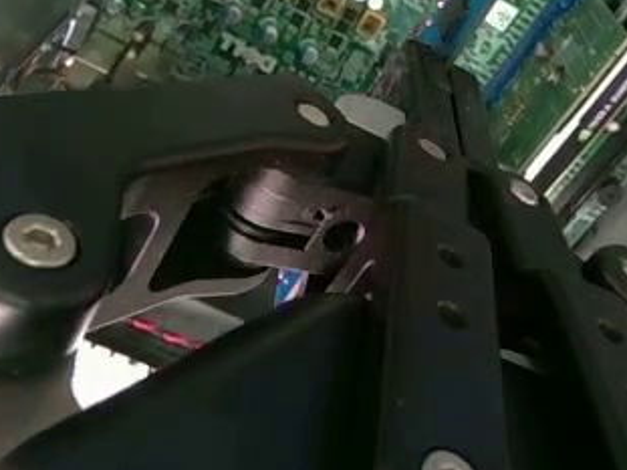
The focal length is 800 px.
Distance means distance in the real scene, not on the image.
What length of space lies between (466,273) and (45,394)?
47 mm

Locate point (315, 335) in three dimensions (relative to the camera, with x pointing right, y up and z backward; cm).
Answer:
(0.0, -1.0, -8.6)

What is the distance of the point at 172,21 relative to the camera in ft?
1.10

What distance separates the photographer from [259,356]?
81 mm

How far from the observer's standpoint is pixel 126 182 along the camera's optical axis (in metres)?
0.09

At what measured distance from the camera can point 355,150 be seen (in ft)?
0.42

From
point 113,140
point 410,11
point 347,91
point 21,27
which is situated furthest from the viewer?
point 347,91

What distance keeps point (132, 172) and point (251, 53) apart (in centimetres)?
25.9

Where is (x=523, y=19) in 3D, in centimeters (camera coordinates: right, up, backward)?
(8.7, 8.9, -32.0)

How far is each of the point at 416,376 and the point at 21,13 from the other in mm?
218

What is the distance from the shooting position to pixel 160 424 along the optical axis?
70 mm

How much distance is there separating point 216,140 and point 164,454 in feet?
0.15

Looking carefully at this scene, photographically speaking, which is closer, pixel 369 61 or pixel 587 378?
pixel 587 378

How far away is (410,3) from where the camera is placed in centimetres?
32.0

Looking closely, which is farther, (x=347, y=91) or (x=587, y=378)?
(x=347, y=91)

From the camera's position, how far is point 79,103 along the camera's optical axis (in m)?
0.10

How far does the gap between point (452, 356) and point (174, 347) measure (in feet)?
0.54

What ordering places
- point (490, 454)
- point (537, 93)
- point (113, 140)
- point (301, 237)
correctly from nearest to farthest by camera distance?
point (490, 454), point (113, 140), point (301, 237), point (537, 93)

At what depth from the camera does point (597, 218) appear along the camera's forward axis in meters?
0.38

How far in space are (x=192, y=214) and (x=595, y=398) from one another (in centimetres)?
5.9

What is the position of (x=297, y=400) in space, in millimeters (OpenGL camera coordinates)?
(-1, -15, -78)

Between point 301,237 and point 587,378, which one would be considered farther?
point 301,237

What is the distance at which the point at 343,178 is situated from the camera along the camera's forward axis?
4.81 inches
